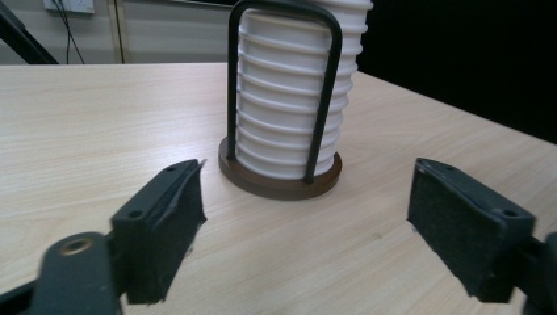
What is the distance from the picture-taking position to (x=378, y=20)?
0.884 m

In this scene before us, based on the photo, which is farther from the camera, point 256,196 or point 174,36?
point 174,36

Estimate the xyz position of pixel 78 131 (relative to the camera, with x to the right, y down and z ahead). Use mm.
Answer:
(-182, -24, 257)

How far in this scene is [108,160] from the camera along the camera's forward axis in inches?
8.90

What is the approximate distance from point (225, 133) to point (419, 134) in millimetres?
247

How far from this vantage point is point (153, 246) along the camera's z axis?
0.218 ft

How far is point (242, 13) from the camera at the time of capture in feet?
0.562

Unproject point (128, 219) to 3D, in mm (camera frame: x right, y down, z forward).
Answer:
(-34, 14, 64)

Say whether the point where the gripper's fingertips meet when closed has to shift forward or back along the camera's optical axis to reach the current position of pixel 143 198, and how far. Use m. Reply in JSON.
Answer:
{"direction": "back", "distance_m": 0.041}

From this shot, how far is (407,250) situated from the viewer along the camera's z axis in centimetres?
18.7

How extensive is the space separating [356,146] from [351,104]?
0.473 ft

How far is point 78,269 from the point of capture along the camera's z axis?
56mm

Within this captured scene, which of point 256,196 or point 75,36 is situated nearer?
point 256,196

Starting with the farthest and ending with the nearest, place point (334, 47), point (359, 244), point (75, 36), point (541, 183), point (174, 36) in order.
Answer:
point (174, 36)
point (75, 36)
point (541, 183)
point (359, 244)
point (334, 47)

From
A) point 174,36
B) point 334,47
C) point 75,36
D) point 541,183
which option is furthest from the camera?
point 174,36

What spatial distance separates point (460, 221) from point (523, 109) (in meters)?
0.853

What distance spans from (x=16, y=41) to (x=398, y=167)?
0.667 metres

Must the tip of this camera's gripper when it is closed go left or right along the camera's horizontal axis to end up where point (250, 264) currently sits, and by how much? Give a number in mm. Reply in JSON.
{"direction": "left", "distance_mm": 26}

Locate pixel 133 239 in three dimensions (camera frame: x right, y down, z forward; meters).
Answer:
(-0.033, 0.019, 0.065)

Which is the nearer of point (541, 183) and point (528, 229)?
point (528, 229)

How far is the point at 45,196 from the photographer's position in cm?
18.4

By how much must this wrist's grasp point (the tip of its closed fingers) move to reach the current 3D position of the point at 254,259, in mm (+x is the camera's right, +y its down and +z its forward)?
(-24, 51, 51)

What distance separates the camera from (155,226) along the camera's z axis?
68mm

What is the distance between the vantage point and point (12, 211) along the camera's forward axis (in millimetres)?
169

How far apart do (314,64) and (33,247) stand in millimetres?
186

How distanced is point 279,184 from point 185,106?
18.7cm

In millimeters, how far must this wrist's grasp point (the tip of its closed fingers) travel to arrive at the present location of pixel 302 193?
101
